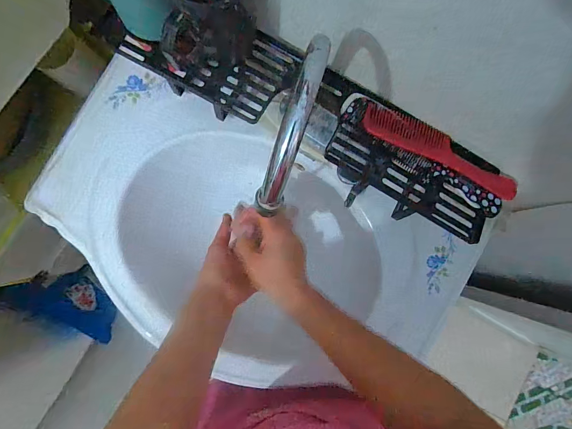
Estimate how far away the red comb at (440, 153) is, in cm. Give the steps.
Edges: (364, 112), (516, 187)
True size ≈ 20.4 cm
Size in pixels = √((516 - 364)² + (187 - 112)²) = 169 px
Focal length ≈ 340 px
Distance = focal length · true size / size in pixels = 340 · 20.4 / 169 = 41.0 cm
